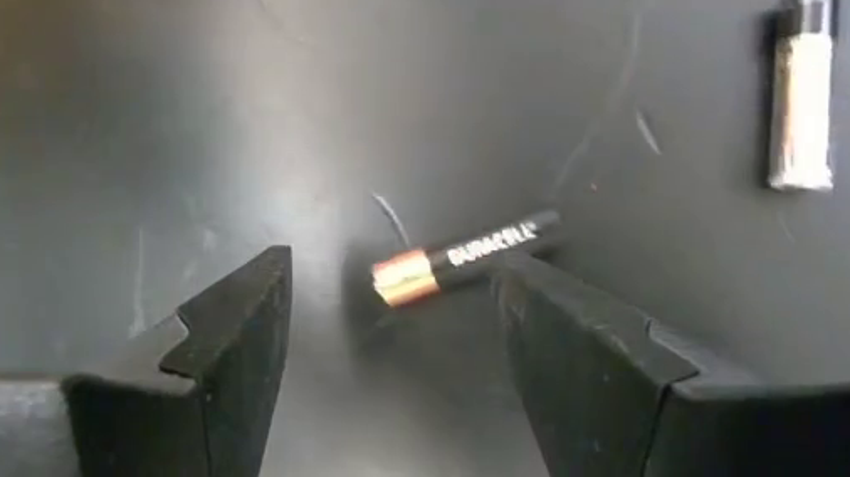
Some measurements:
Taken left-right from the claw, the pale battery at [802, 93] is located 9.7 centimeters right.
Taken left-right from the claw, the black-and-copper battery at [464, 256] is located 1.9 centimeters right.
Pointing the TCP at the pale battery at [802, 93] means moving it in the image up.
